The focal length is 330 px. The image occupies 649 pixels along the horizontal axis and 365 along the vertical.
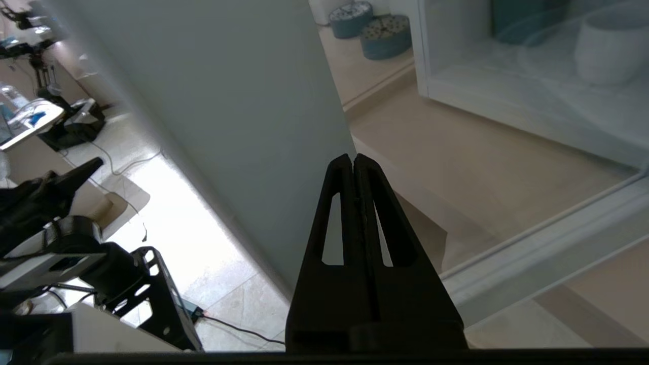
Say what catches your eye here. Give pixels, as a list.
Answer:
- door glass [611,53]

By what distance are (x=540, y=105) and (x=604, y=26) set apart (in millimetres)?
102

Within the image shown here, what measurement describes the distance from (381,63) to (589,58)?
1.428ft

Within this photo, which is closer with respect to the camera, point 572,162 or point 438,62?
point 572,162

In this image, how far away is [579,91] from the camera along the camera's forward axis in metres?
0.421

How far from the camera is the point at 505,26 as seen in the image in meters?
0.531

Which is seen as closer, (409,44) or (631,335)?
(631,335)

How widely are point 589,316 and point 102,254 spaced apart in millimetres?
672

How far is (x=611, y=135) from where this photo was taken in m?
0.370

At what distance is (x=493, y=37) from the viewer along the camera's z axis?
0.573 metres

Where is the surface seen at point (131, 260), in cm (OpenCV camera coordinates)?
(-35.7, 14.4, 59.6)

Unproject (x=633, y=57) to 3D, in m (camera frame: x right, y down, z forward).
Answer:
(0.354, -0.143, 0.380)

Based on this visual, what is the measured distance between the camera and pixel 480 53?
0.556m

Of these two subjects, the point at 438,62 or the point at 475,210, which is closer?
the point at 475,210

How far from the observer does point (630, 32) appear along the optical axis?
362mm

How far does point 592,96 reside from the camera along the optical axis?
1.338 feet

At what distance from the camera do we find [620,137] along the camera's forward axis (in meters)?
0.363

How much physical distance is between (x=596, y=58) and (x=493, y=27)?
20.1 centimetres
